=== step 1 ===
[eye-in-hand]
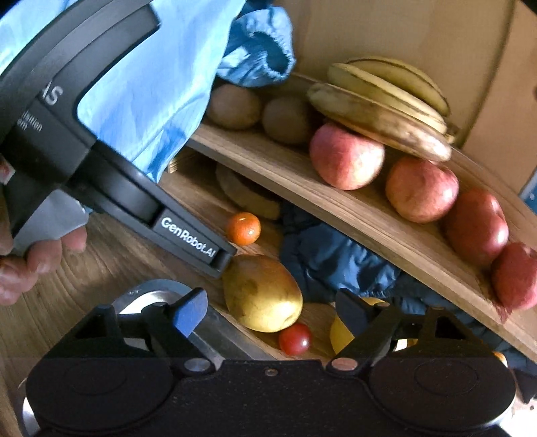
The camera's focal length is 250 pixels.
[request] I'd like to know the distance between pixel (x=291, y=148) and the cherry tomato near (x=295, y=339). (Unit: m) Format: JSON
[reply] {"result_m": 0.179}
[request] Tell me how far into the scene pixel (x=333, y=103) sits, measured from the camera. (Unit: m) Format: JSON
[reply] {"result_m": 0.172}
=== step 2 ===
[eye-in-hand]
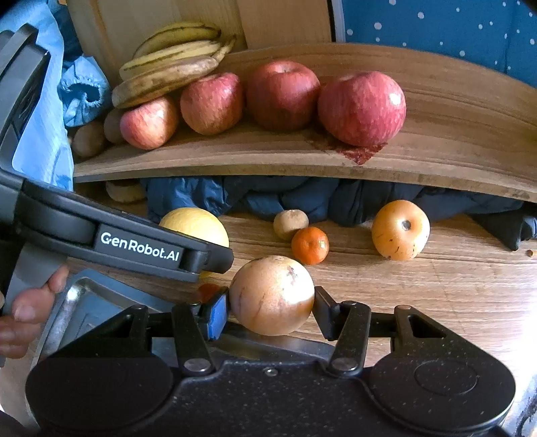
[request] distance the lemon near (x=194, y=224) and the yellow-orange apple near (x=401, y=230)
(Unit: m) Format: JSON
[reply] {"result_m": 0.150}
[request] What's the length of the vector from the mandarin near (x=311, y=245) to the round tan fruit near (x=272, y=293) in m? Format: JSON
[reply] {"result_m": 0.080}
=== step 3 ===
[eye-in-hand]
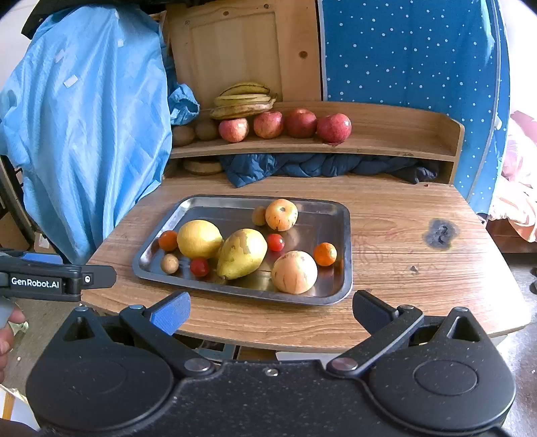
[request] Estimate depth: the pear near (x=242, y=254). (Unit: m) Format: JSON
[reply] {"result_m": 0.290}
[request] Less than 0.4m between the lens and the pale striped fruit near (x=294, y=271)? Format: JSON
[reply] {"result": true}
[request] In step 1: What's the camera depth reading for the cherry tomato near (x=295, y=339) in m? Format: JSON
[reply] {"result_m": 0.168}
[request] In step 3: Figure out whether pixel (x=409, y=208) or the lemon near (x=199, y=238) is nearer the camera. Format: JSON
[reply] {"result": "lemon near (x=199, y=238)"}
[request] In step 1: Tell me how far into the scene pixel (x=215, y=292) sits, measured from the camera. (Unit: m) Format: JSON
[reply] {"result_m": 0.199}
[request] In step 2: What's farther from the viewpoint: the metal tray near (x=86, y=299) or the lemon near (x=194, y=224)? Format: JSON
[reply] {"result": "metal tray"}
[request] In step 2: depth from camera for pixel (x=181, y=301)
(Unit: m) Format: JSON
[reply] {"result_m": 0.201}
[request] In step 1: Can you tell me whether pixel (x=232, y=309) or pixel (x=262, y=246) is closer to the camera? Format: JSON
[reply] {"result": "pixel (x=232, y=309)"}
